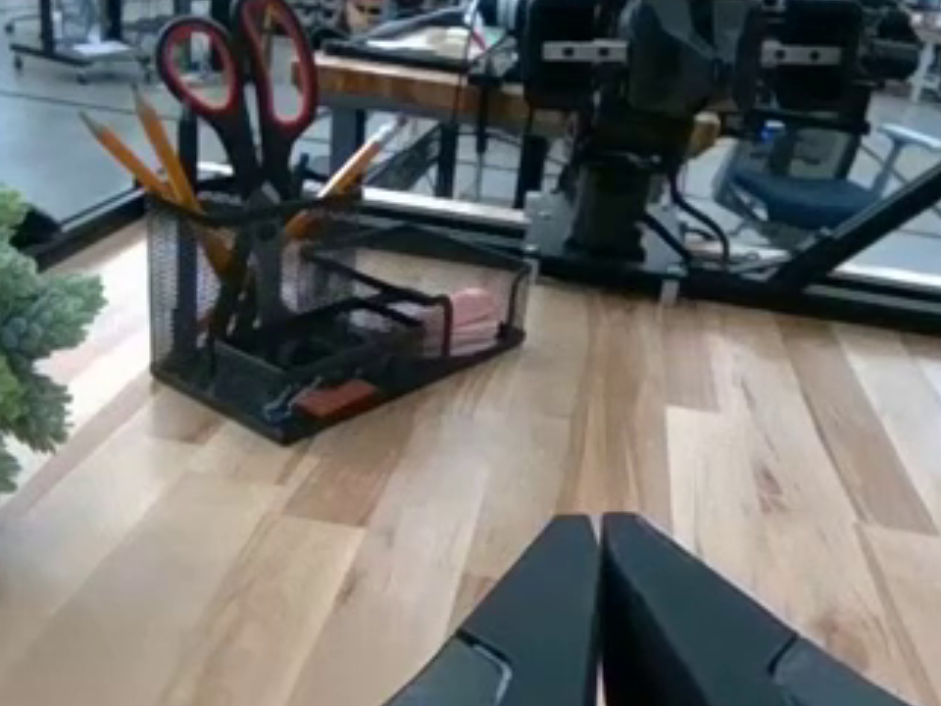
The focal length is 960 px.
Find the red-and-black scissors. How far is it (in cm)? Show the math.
Position in the image: (216, 57)
Edge pixels: (217, 22), (293, 175)
Size in pixels = √((293 − 217)² + (175 − 22)²) = 171 px
Real size ≈ 8.0 cm
Distance = focal length × real size ÷ size in pixels = 960 × 8.0 ÷ 171 = 44.9 cm
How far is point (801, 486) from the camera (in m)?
0.488
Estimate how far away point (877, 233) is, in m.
0.707
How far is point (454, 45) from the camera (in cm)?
196.8
